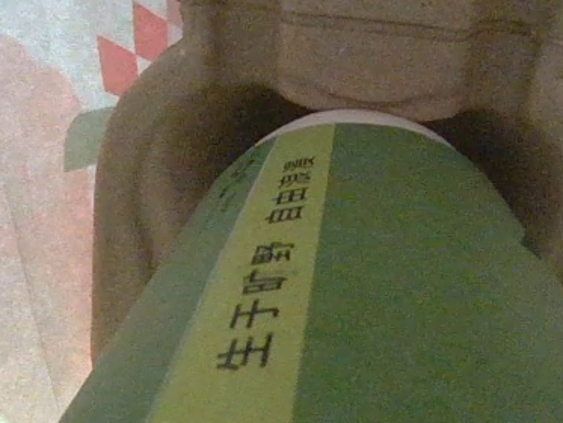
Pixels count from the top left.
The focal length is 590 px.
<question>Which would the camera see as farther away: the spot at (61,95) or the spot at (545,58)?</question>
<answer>The spot at (61,95)</answer>
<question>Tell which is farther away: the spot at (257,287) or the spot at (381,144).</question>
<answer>The spot at (381,144)</answer>
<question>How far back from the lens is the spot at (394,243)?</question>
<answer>3.1 inches</answer>
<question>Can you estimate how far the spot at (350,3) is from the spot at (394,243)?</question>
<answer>2.3 inches</answer>
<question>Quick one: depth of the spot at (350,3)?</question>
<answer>4.6 inches</answer>
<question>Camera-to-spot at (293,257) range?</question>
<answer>3.0 inches</answer>
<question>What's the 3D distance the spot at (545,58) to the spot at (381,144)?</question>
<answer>1.7 inches</answer>
